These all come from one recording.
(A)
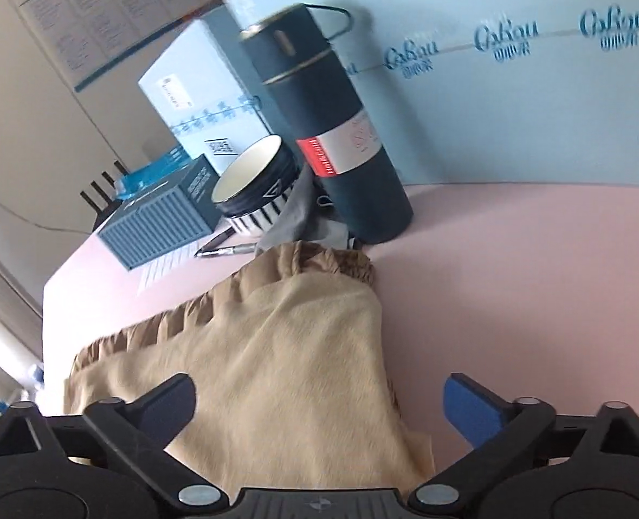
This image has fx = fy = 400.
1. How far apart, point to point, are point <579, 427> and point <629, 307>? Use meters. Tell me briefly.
About 0.17 m.
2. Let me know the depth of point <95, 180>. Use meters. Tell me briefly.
About 1.91 m from the camera.
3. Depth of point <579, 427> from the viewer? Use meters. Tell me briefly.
Depth: 0.07 m.
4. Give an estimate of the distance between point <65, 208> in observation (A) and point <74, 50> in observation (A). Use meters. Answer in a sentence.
It's about 0.90 m.
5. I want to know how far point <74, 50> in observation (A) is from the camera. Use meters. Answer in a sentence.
I'd say 1.71 m.
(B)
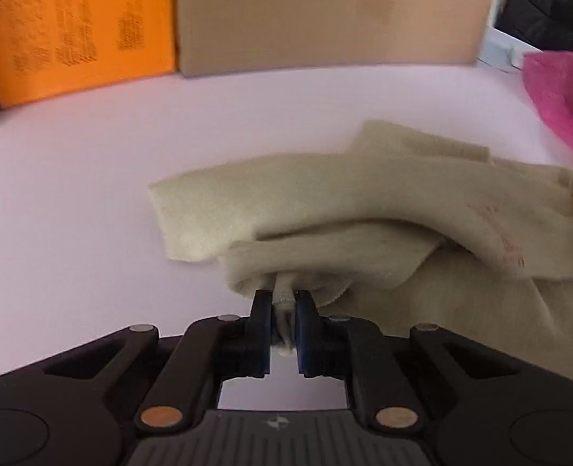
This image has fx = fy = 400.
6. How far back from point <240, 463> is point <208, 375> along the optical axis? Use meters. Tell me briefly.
Estimated 0.03 m.
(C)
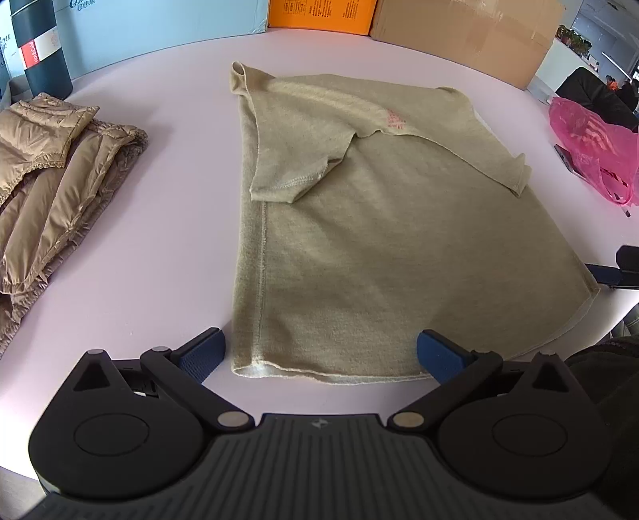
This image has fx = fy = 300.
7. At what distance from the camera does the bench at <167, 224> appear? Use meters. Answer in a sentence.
The bench at <167, 224> sits about 0.18 m away.
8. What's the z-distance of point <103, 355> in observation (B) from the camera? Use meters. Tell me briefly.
Somewhere near 0.09 m.
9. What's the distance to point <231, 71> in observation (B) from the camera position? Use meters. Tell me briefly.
Estimated at 0.39 m.
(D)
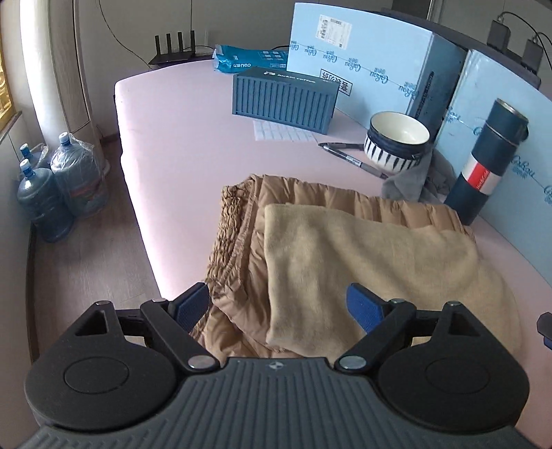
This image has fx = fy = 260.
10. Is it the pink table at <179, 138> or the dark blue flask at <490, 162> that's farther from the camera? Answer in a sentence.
The pink table is the more distant one.
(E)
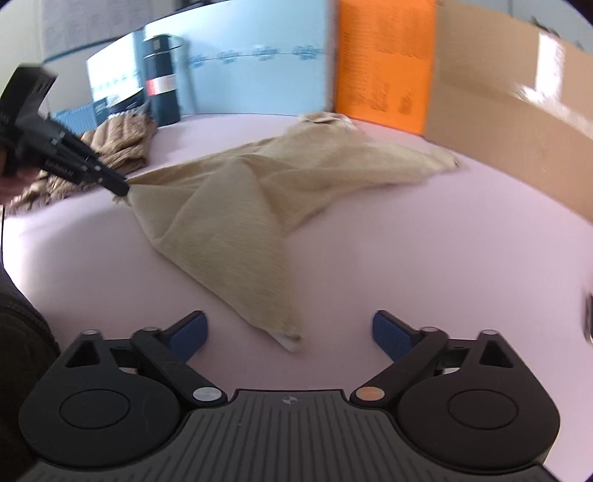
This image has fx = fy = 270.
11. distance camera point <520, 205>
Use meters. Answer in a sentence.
I'd estimate 0.29 m.
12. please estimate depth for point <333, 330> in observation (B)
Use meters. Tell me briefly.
Close to 0.11 m.
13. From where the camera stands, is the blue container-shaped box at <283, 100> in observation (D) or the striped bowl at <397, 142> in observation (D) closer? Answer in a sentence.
That's the striped bowl.
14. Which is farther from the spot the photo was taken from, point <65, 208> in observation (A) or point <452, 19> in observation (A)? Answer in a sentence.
Point <65, 208> in observation (A) is the more distant one.
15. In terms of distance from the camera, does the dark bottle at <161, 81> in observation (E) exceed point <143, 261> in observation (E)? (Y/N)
Y
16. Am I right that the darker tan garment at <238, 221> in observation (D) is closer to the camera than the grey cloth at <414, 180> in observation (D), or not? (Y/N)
Y
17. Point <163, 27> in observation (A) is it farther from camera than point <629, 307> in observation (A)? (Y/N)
Y
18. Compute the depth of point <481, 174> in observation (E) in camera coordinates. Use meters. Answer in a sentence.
It's about 0.36 m away.
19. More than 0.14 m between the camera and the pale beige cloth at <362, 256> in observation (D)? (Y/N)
Y
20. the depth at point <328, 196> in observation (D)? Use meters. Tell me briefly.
About 0.29 m from the camera.
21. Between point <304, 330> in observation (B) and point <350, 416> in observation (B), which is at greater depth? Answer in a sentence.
That's point <304, 330> in observation (B).
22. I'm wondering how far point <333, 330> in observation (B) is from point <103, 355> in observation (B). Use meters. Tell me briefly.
Roughly 0.06 m.
